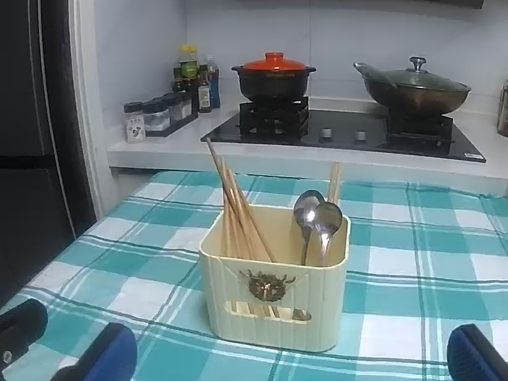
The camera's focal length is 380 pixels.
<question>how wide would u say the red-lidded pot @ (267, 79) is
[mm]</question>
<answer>~202 millimeters</answer>
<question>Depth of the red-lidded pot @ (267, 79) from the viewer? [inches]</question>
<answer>~40.0 inches</answer>
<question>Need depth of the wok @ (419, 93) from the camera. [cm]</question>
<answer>~89.9 centimeters</answer>
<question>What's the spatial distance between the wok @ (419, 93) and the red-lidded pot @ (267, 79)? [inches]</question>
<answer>~16.3 inches</answer>
